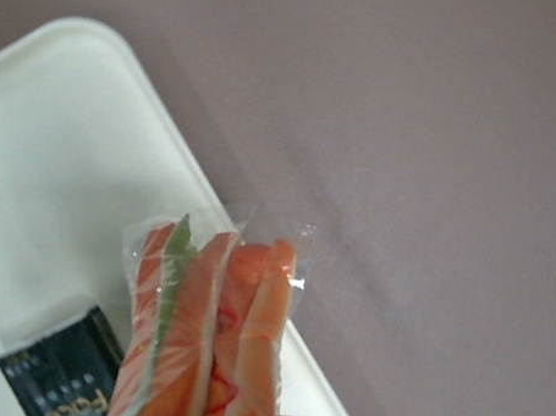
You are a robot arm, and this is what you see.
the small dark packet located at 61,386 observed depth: 22.4 cm
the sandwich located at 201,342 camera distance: 11.6 cm
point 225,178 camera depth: 26.2 cm
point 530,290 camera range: 27.9 cm
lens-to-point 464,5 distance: 27.5 cm
